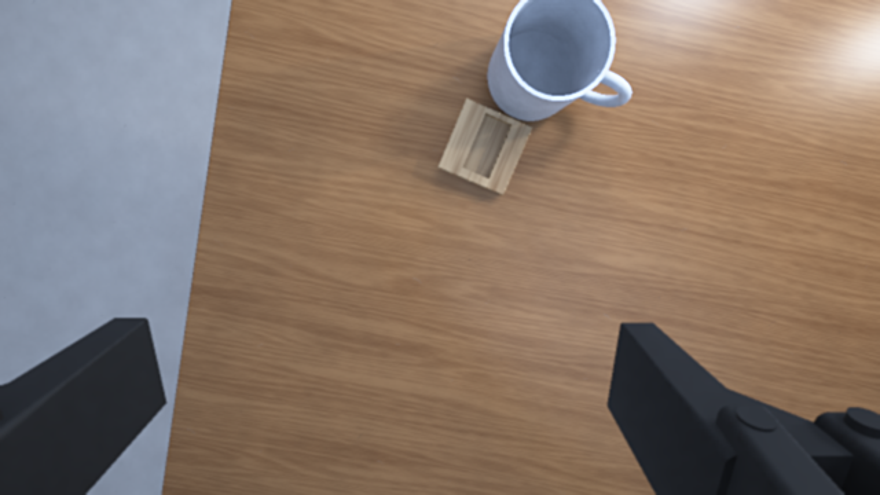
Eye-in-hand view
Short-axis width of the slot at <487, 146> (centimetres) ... 2.8 centimetres
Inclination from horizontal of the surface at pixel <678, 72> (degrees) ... 0 deg
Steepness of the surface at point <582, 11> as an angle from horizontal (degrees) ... 90 deg
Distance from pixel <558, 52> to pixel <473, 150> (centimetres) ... 12.2 centimetres
